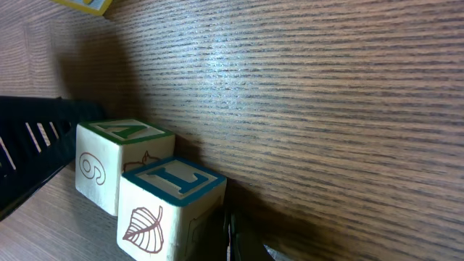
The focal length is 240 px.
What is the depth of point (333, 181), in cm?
7.7
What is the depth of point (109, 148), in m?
0.087
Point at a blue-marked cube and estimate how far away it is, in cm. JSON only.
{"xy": [171, 191], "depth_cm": 8.2}
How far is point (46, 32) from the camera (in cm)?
15.2
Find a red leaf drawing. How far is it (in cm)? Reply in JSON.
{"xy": [143, 232], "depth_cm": 8.2}
